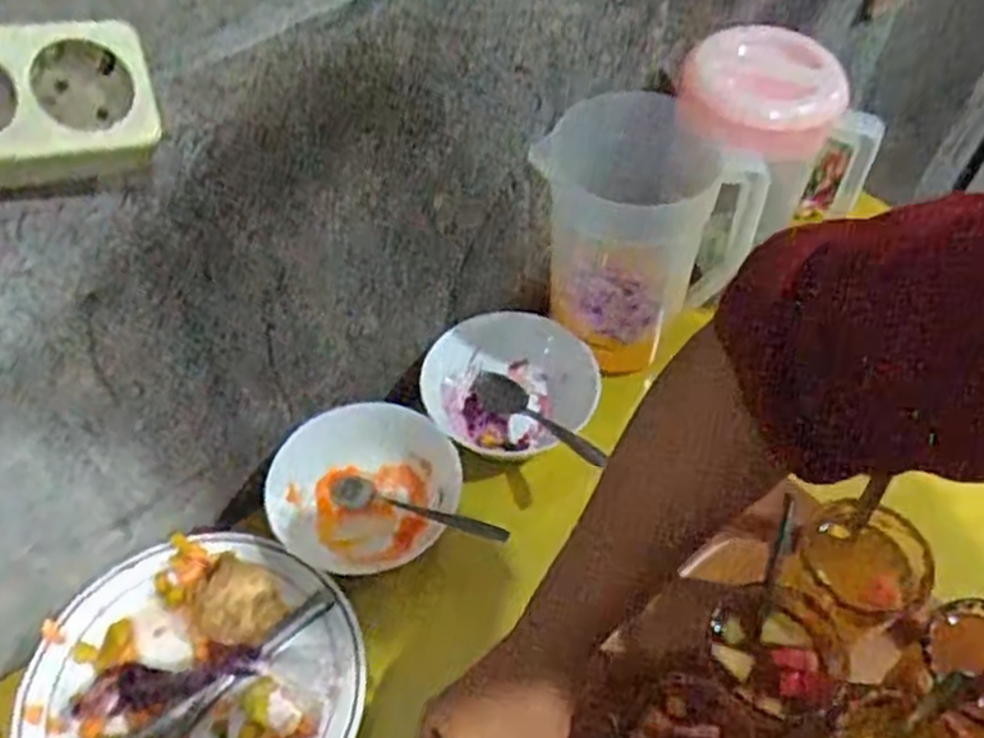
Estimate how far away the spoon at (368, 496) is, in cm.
65.7
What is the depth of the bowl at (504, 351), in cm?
74.6
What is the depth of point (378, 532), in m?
0.651
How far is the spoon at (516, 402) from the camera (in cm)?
71.4
